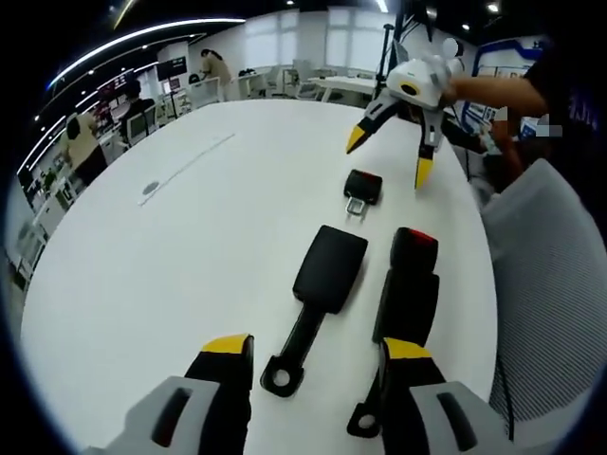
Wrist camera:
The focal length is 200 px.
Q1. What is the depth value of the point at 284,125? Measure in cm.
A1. 44.4

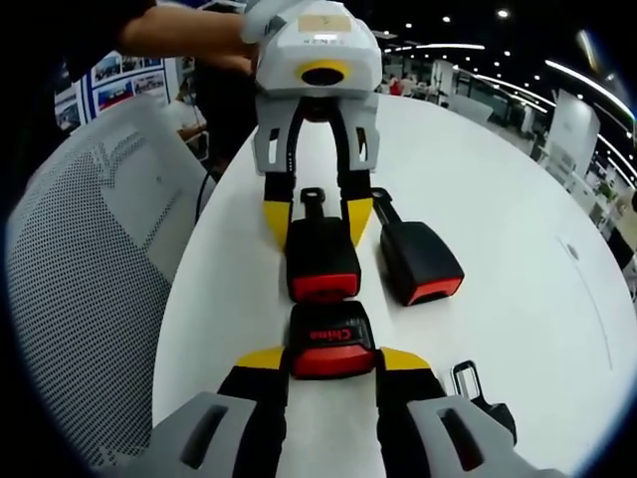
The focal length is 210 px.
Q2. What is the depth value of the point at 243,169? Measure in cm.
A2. 31.3

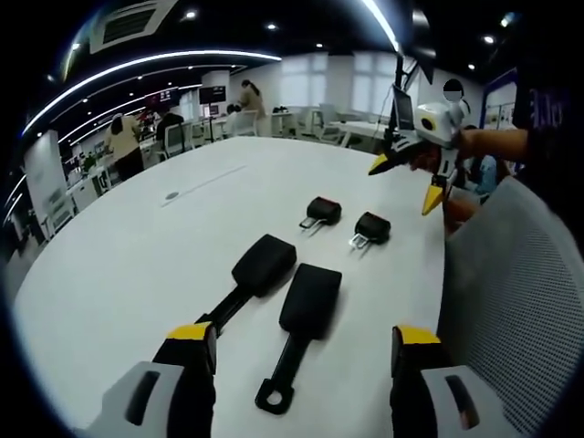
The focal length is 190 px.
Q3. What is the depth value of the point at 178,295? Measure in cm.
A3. 20.9

